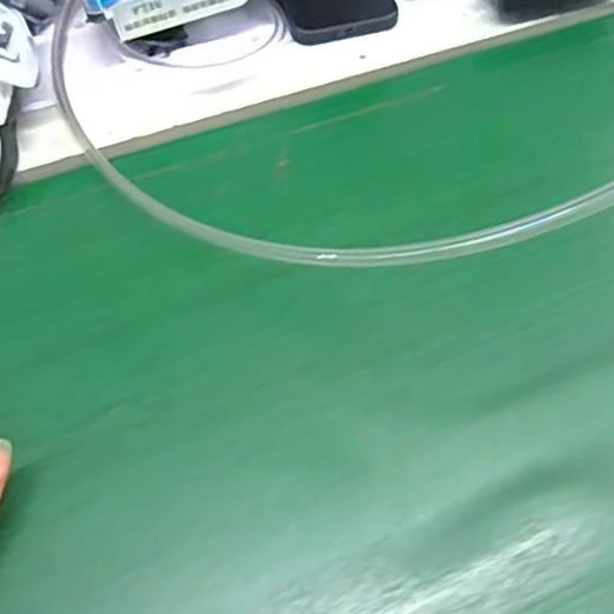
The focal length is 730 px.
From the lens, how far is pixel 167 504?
36.1 cm

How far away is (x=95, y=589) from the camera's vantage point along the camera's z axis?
0.341m

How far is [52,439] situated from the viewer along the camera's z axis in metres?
0.378

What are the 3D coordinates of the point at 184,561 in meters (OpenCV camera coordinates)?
(-0.056, 0.117, 0.345)

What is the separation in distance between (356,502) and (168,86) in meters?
0.301

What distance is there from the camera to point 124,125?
1.549 feet

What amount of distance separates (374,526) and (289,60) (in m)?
0.308

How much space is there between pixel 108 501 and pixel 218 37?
1.086 ft

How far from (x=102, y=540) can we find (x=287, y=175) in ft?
0.778

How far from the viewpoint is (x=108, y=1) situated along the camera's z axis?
43.1 cm

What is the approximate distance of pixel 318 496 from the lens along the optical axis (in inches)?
14.06

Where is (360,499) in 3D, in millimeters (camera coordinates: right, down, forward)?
(26, 92, 354)

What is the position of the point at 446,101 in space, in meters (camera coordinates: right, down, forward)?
(0.100, -0.146, 0.510)

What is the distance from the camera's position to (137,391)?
0.393 metres

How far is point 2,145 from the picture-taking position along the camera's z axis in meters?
0.444

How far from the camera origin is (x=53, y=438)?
0.378 meters

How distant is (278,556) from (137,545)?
6.8 cm
